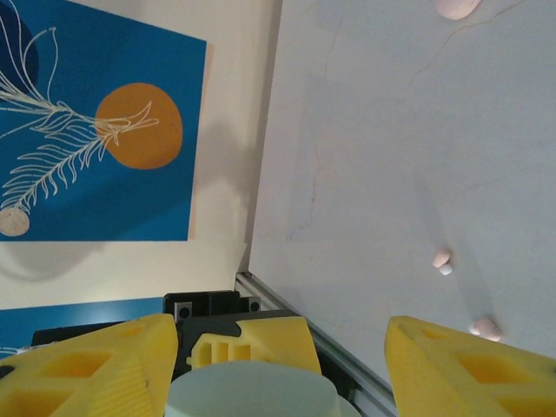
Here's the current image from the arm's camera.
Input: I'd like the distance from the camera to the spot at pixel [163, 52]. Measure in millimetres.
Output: 649 millimetres
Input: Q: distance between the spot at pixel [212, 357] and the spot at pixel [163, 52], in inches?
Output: 25.4 inches
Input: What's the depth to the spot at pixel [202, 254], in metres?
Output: 0.763 metres
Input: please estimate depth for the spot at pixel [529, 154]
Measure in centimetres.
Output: 29.5 centimetres
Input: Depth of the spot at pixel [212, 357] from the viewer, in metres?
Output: 0.153 metres
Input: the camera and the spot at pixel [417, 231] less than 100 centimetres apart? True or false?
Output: true
